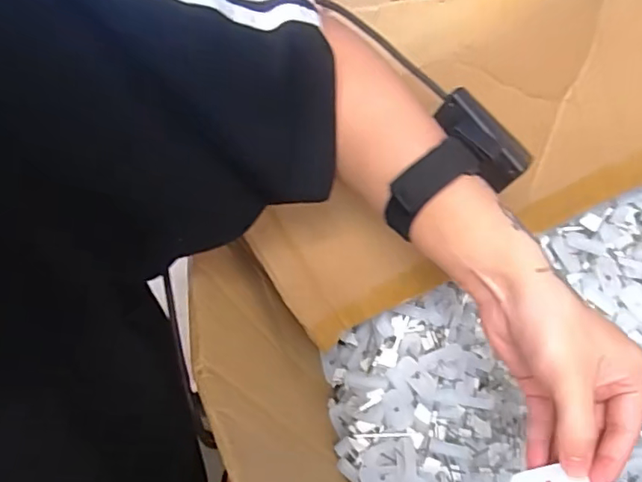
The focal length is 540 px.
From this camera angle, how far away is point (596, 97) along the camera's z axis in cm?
45.2

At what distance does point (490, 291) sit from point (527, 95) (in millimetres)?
213

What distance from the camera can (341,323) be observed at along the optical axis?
479 millimetres

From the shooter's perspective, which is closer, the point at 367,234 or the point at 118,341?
the point at 118,341

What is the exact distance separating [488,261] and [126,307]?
0.233 m

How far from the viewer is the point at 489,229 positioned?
311 mm

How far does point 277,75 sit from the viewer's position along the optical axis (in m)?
0.307

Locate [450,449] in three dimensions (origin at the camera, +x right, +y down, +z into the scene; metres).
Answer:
(0.118, 0.191, 0.470)

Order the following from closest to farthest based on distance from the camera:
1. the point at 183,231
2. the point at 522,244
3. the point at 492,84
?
the point at 522,244, the point at 183,231, the point at 492,84

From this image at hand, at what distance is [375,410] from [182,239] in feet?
0.800

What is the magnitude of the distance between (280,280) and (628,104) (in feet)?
1.101

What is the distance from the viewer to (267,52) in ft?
1.015

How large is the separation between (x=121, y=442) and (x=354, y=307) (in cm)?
21.0

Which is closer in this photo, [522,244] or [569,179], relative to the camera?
[522,244]

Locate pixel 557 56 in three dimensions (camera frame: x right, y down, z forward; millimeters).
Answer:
(195, -152, 440)

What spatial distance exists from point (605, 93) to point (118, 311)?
16.59 inches

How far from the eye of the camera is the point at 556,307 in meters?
0.290

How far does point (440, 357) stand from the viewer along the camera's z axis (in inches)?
19.06

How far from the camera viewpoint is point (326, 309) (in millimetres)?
471

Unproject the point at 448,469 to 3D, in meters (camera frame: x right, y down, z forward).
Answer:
(0.114, 0.204, 0.455)

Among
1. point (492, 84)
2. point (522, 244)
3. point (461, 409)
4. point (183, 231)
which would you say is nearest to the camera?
point (522, 244)

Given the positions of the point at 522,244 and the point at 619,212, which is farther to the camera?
the point at 619,212

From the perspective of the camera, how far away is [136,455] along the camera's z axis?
37.0 centimetres
